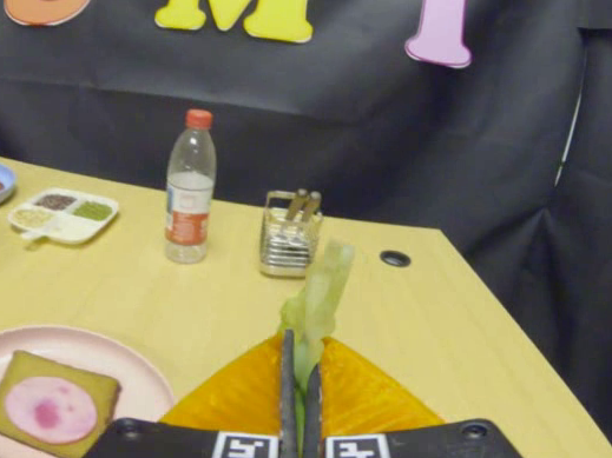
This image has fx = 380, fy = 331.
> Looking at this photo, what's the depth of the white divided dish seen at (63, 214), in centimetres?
52.1
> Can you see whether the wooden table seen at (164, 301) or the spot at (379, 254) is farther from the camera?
spot at (379, 254)
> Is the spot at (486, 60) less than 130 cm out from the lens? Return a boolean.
True
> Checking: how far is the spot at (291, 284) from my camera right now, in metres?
0.520
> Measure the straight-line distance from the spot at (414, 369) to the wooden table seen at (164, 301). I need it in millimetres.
299
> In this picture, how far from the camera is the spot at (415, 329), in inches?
17.8
